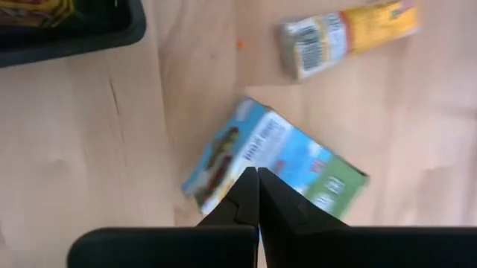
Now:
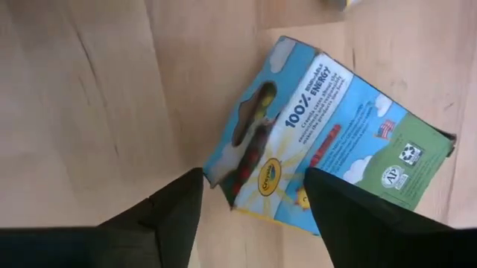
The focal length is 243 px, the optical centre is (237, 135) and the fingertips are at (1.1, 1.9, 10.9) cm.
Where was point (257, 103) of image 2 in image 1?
[225, 140]
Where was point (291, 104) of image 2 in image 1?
[247, 144]
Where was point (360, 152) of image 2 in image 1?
[298, 181]
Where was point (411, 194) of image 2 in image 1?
[336, 215]
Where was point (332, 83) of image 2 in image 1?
[278, 132]
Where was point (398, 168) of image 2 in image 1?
[326, 195]
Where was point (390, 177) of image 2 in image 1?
[320, 201]
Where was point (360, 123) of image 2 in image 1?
[298, 160]
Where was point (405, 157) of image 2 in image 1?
[331, 187]
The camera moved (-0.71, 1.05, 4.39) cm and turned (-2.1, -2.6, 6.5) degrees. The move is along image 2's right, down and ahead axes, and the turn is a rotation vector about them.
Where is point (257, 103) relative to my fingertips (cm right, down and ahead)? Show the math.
Same point in image 1: (225, 140)
Lens distortion: small
With the camera's turn undone = (225, 140) rotated by (2.1, 2.6, -6.5) degrees = (236, 132)
Disparity in y = 132 − 103 = 29 px
Pixels from centre = 132 − 135 = -3 px
Depth = (focal length × move down − pixels from centre × move ahead) ÷ disparity = (243 × 1.05 − (-3) × 4.39) ÷ 29 = (255.15 − (-13.17)) ÷ 29 = 268.32 ÷ 29 = 9.3 cm
Right of the camera = (x − centre x) × depth ÷ focal length = (257 − 237) × 9.3 ÷ 243 = 0.8 cm
Down from the camera = (y − centre y) × depth ÷ focal length = (103 − 135) × 9.3 ÷ 243 = -1.2 cm
From the fingertips = (right, down, depth) − fingertips = (0.8, -1.2, 9.3) − (1.1, 1.9, 10.9) = (-0.3, -3.1, -1.6) cm
Between the fingers? no
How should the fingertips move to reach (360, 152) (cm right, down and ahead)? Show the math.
Same point in image 1: (298, 181)
Lens distortion: small
With the camera's turn undone = (298, 181) rotated by (2.1, 2.6, -6.5) degrees = (314, 165)
Disparity in x = 314 − 360 = -46 px
Pixels from centre = 314 − 237 = 77 px
Depth = (focal length × move right − pixels from centre × move ahead) ÷ disparity = (243 × (-0.71) − 77 × 4.39) ÷ (-46) = (-172.53 − 338.03) ÷ (-46) = -510.56 ÷ (-46) = 11.1 cm
Right of the camera = (x − centre x) × depth ÷ focal length = (360 − 237) × 11.1 ÷ 243 = 5.6 cm
Down from the camera = (y − centre y) × depth ÷ focal length = (152 − 135) × 11.1 ÷ 243 = 0.8 cm
From the fingertips = (right, down, depth) − fingertips = (5.6, 0.8, 11.1) − (1.1, 1.9, 10.9) = (4.5, -1.1, 0.2) cm
Between the fingers? maybe
